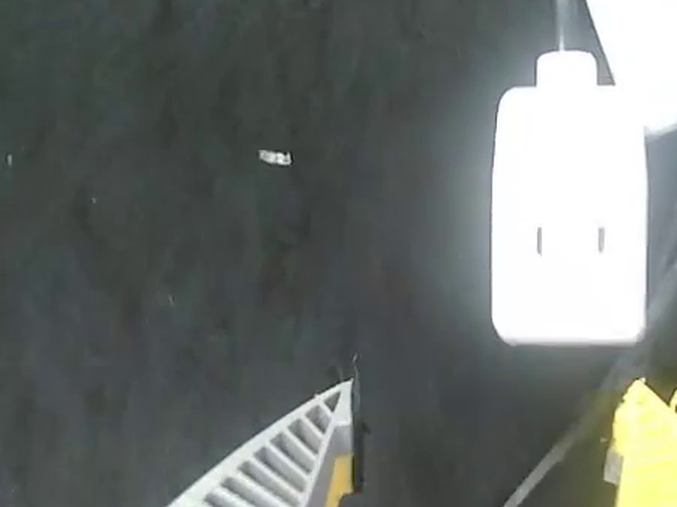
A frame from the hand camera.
What length does the white rectangular outlet socket block at (x=569, y=189) have, in inches? No need to be exact. Digits only.
Answer:
2
